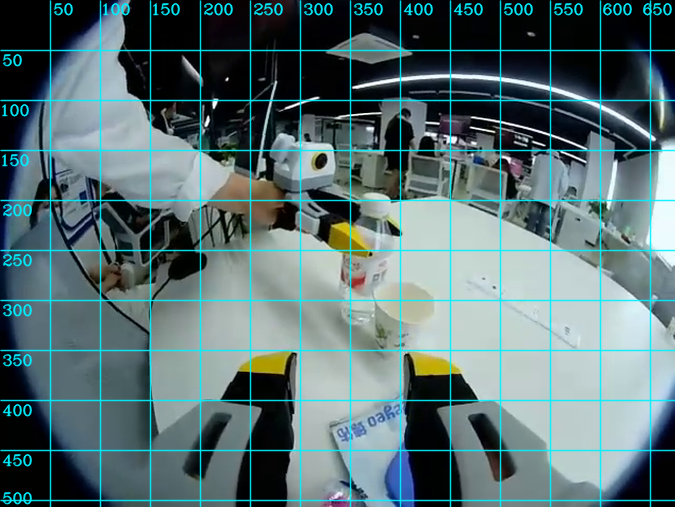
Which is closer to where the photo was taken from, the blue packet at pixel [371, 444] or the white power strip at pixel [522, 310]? blue packet
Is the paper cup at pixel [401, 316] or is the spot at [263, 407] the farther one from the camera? paper cup at pixel [401, 316]
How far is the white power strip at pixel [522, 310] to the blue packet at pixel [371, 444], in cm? 36.3
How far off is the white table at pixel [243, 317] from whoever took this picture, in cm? 30.9
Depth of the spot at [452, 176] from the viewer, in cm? 319.1
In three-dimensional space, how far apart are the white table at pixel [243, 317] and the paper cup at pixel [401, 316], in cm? 23.7
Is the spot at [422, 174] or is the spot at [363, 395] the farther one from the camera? spot at [422, 174]
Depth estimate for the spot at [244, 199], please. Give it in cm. 30.5
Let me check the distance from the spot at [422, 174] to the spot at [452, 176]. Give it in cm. 100.7
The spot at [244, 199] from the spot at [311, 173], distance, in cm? 11.4
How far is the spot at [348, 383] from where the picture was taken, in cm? 22.6
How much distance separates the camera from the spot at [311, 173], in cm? 27.2
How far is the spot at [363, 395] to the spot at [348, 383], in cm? 2.3
